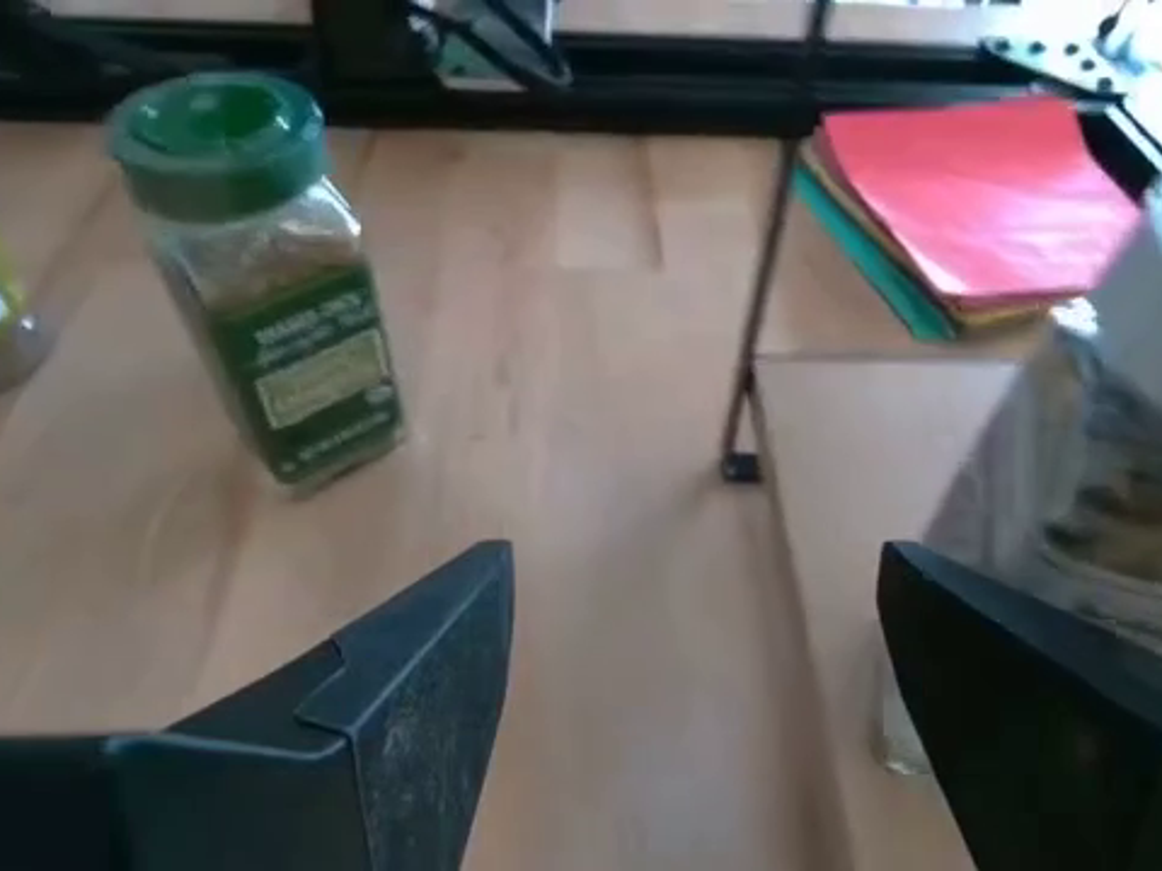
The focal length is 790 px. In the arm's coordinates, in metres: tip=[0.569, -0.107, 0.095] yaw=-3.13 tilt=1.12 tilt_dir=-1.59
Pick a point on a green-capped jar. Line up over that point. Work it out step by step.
Green-capped jar: at (265, 277)
Going straight down, the gripper lands at: (643, 814)
Gap right in the picture ≈ -0.094 m
Gap up in the picture ≈ 0.090 m
Picture right, in the arm's axes = (cos(yaw), sin(yaw)) = (cos(-3.13), sin(-3.13)) = (-1.000, -0.012)
Picture up, in the arm's axes = (-sin(yaw), cos(yaw)) = (0.012, -1.000)
Move = gap right × picture right + gap up × picture up = -0.094 × (-1.000, -0.012) + 0.090 × (0.012, -1.000) = (0.095, -0.089) m
Goal = tip + move = (0.569, -0.107) + (0.095, -0.089) = (0.664, -0.196) m
Length of the move = √(0.095² + (-0.089)²) = 0.130 m
Lined up before moving (within 0.02 m)? 0.130 ≥ 0.02, so no
